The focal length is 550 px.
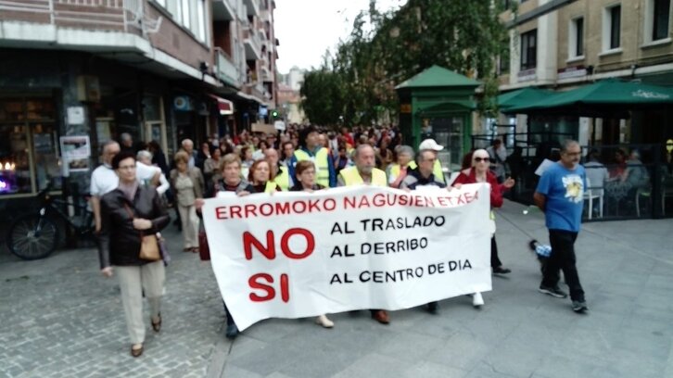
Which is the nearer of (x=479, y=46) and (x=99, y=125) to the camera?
(x=99, y=125)

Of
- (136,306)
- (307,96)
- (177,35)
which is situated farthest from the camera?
(307,96)

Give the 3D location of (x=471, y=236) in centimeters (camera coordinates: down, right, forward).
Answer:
(52, 148, 602)

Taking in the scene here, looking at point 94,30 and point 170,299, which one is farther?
point 94,30

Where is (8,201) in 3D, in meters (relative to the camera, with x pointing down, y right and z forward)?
(0.24, -6.41, 10.75)

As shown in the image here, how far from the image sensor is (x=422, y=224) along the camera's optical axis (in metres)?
5.80

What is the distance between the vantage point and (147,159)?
28.2ft

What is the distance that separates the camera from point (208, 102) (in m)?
22.2

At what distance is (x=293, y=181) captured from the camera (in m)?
8.95

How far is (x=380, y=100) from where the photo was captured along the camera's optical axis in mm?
19625

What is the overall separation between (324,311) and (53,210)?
5936 mm

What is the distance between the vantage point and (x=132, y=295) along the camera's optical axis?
5.03m

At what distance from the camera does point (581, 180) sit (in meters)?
5.96

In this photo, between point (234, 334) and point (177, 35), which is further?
point (177, 35)

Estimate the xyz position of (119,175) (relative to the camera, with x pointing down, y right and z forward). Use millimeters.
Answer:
(-124, -2003, 5066)

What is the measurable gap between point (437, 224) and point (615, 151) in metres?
6.46

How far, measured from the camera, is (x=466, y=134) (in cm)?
1230

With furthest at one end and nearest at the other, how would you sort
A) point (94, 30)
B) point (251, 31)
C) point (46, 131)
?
1. point (251, 31)
2. point (46, 131)
3. point (94, 30)

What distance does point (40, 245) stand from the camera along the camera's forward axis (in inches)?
353

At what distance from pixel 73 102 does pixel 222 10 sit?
14622mm

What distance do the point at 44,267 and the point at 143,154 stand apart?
226 cm

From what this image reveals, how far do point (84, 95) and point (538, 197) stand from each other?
7.85 m

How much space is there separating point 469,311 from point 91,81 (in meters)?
7.77
